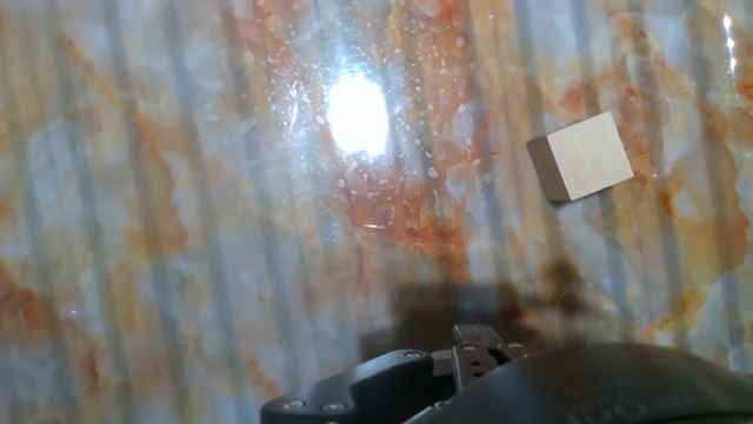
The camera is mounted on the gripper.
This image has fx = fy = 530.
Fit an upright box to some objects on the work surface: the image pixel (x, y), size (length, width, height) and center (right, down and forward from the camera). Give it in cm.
- beige wooden cube: [579, 160]; [5.4, 5.0, 4.8]; [14.9, -3.9, 40.1] cm

